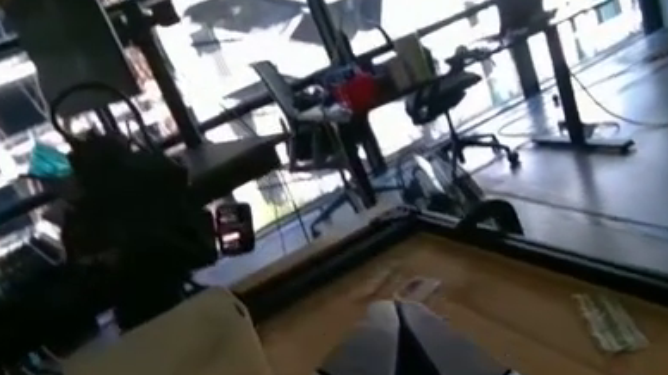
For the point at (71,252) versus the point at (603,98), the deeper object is the point at (603,98).
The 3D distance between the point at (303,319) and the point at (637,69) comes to 134.6 inches.
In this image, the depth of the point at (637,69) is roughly 133.4 inches.
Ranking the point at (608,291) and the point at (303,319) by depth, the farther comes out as the point at (303,319).
